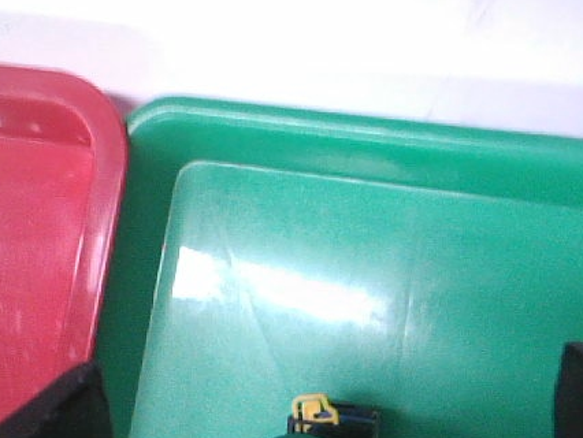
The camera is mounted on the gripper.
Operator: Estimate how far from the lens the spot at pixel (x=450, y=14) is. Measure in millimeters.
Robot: 274 mm.
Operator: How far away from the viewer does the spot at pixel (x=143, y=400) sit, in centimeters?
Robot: 28.2 cm.
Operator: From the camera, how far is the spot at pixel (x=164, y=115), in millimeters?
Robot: 269 mm.
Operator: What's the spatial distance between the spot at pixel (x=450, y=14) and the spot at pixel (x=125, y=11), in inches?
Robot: 5.6 in.
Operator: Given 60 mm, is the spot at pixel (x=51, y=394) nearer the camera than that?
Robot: No.
